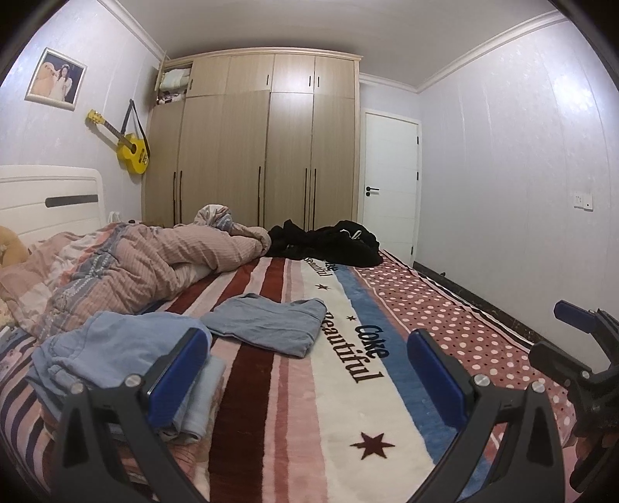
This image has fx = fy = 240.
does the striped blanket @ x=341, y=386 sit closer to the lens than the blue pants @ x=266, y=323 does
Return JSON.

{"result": true}

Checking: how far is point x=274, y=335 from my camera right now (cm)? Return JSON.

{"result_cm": 46.7}

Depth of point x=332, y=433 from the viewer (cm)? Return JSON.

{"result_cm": 26.0}

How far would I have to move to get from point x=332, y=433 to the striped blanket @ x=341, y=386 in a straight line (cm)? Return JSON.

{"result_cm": 10.4}

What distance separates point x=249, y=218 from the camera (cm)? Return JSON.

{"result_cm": 207.5}

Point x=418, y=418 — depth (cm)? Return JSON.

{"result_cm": 26.6}

